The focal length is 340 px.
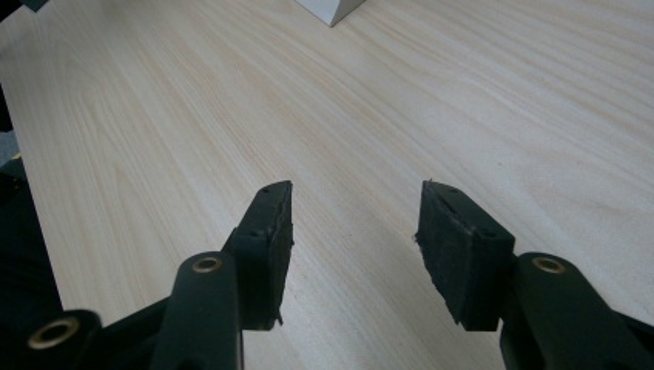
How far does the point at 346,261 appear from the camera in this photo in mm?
169

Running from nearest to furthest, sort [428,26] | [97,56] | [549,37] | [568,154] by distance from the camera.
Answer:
[568,154] → [549,37] → [428,26] → [97,56]

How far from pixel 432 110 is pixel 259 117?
0.108 meters

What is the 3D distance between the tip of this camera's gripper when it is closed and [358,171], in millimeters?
75

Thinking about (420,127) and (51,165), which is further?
(51,165)

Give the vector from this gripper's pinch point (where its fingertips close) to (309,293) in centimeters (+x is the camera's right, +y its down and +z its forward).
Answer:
(-1.7, 4.6, 5.5)

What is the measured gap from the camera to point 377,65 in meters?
0.209

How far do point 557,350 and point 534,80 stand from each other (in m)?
0.168

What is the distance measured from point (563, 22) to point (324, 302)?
200 millimetres

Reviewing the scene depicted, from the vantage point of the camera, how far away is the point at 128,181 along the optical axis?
0.755 ft

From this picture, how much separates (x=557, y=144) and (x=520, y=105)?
0.027m

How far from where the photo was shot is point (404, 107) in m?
0.192

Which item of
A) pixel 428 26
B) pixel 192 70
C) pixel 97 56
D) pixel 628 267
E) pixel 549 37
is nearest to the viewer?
pixel 628 267

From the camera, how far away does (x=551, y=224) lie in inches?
5.88

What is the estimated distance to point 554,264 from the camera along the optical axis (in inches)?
2.67

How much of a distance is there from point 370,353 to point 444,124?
0.122 metres

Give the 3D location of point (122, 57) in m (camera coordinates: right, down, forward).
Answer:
(-0.174, -0.110, 0.285)

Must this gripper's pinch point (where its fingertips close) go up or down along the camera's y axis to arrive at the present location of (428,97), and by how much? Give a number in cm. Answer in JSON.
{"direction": "up", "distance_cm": 5.8}

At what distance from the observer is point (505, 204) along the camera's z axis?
0.158 metres

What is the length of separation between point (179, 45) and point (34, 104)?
14.6 cm

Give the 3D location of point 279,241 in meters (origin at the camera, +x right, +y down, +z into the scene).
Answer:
(-0.012, 0.014, 0.085)

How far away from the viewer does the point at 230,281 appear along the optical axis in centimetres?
6.6

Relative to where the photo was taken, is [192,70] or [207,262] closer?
[207,262]

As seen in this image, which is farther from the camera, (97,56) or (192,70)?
(97,56)

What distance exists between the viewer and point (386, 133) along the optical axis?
18.9 cm

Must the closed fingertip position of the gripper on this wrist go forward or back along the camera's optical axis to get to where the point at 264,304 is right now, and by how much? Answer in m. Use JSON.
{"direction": "back", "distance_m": 0.035}

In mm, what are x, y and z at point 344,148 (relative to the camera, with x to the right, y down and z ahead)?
(11, -21, 193)
